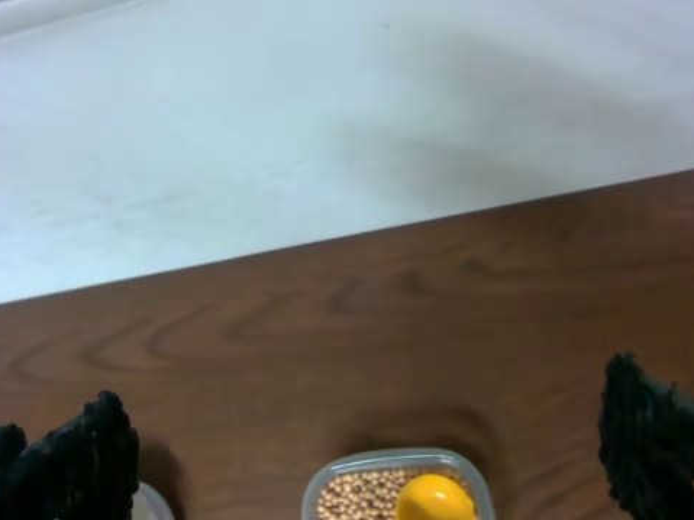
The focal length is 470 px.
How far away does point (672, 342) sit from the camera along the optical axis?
495 millimetres

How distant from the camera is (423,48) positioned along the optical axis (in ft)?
1.29

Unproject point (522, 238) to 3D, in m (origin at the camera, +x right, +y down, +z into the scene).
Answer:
(0.220, -0.027, 0.587)

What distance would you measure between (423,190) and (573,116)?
0.576 feet

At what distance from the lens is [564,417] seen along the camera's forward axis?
1.558 ft

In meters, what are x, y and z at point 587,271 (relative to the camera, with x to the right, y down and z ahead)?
(0.285, 0.014, 0.552)

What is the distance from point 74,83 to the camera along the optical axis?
385 mm

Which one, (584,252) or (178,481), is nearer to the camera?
(178,481)

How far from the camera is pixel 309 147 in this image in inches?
18.74

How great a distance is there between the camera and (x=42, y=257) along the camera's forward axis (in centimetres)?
59.0

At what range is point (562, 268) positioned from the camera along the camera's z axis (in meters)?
0.56

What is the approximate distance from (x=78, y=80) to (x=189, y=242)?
0.814 ft

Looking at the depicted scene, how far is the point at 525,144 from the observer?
0.51m

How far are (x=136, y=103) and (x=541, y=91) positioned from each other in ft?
1.23

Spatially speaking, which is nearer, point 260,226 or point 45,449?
point 45,449

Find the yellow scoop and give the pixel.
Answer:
(432,500)

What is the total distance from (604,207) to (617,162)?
60 millimetres

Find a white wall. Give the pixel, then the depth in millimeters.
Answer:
(325, 129), 459 millimeters

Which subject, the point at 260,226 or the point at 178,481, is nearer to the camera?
the point at 178,481
